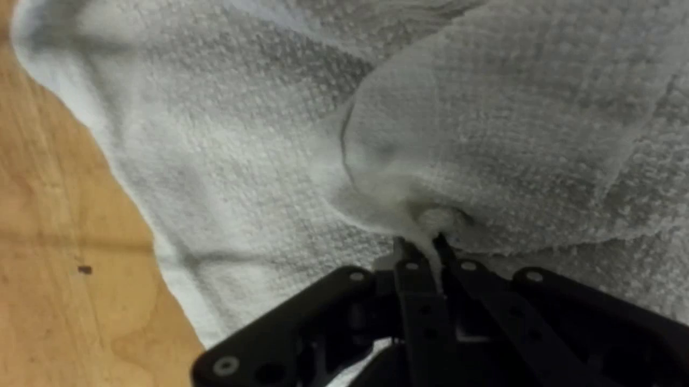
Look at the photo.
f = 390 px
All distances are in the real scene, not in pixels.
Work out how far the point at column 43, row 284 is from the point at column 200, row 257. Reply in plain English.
Roughly 0.083 meters.

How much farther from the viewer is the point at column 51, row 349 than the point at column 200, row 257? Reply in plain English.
Roughly 0.031 meters.

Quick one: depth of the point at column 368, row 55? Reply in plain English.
I'd say 0.131 meters.

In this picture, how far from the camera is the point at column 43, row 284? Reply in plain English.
I'd say 0.185 meters.

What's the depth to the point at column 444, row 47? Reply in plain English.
0.122 meters or so.

